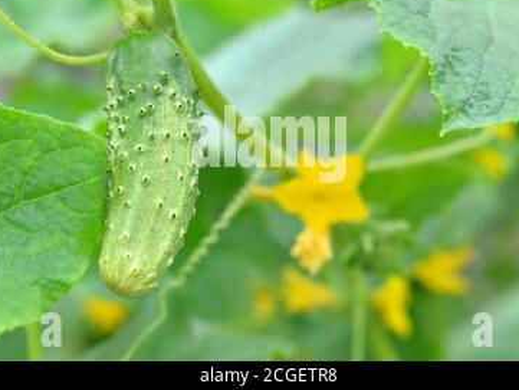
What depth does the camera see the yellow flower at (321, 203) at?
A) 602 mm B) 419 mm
A) 602 mm
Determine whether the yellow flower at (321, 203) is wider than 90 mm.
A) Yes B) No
B) No
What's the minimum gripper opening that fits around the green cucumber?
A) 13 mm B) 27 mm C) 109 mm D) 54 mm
B) 27 mm
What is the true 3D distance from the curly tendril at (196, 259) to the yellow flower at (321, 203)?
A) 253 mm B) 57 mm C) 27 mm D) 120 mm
B) 57 mm
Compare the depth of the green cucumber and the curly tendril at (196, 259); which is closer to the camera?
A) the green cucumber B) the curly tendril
A) the green cucumber
